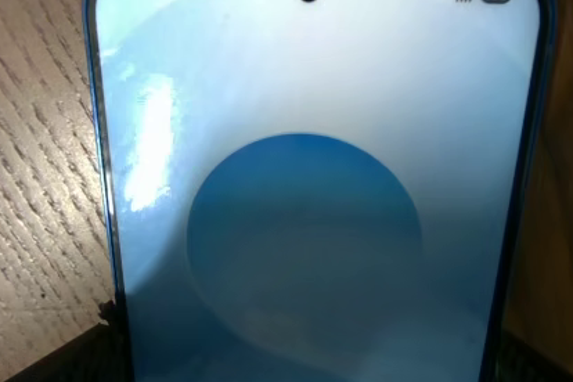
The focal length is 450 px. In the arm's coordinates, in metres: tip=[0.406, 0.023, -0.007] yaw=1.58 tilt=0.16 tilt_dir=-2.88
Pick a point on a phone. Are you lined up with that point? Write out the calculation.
Phone: pixel (317, 82)
Spot straight below the gripper: (302, 353)
Error right in the picture ≈ 0.003 m
Error up in the picture ≈ 0.056 m
Picture right, in the arm's axes = (cos(yaw), sin(yaw)) = (cos(1.58), sin(1.58)) = (-0.009, 1.000)
Picture up, in the arm's axes = (-sin(yaw), cos(yaw)) = (-1.000, -0.009)
Move = error right × picture right + error up × picture up = 0.003 × (-0.009, 1.000) + 0.056 × (-1.000, -0.009) = (-0.056, 0.002) m
Target = tip + move = (0.406, 0.023) + (-0.056, 0.002) = (0.350, 0.025) m
Distance to move = √((-0.056)² + 0.002²) = 0.056 m
Lined up (within 0.02 m)? 0.056 ≥ 0.02, so no
